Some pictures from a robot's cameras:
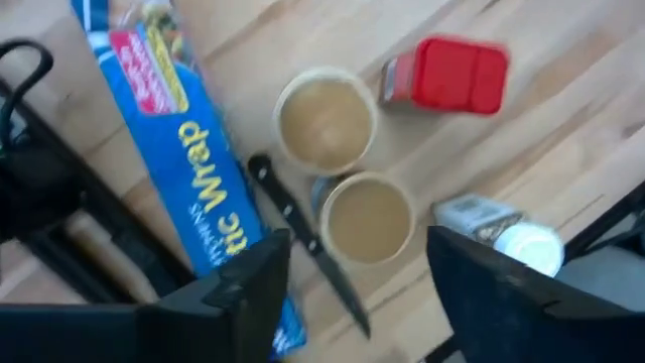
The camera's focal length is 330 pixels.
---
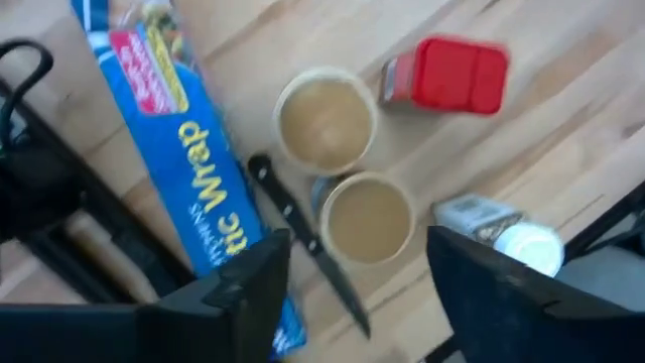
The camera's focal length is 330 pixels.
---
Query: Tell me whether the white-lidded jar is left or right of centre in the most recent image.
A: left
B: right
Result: B
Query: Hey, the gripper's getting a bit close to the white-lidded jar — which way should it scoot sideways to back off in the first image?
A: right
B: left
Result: B
